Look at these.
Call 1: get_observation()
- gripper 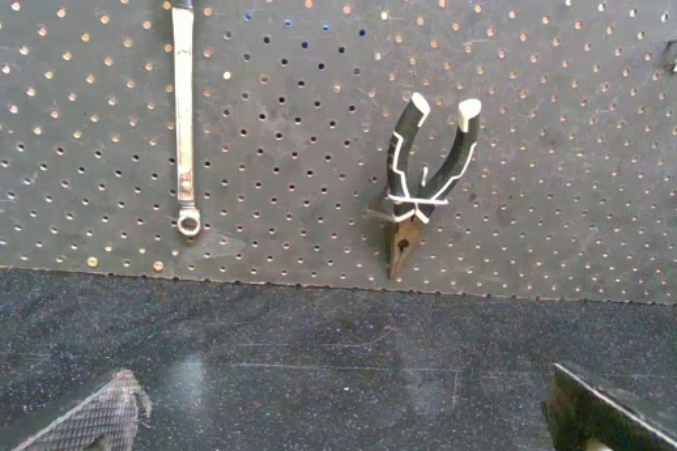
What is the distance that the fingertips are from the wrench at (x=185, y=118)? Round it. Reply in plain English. That's about 25 cm.
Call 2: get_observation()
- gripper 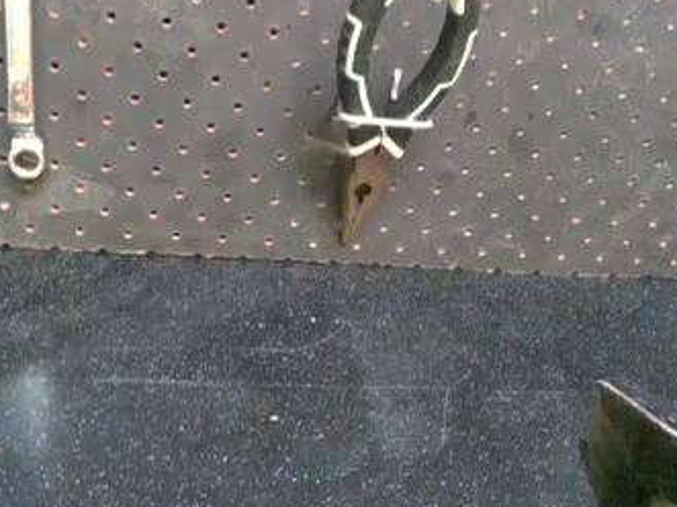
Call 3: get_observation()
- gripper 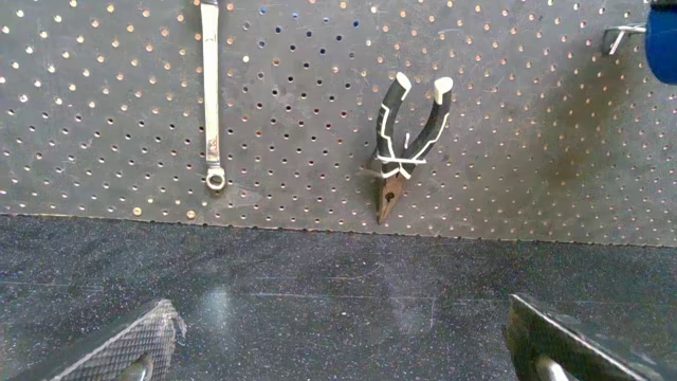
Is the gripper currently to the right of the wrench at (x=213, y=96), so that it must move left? Yes
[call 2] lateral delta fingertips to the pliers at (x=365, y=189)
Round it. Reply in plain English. Looks like 5 cm to the right.
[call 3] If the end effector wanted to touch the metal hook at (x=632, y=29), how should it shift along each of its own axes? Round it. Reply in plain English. 25 cm to the right, 7 cm up and 28 cm forward from the fingertips.
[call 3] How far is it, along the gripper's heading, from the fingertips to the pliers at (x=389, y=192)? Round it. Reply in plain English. About 25 cm.
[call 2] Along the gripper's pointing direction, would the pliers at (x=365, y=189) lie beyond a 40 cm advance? No
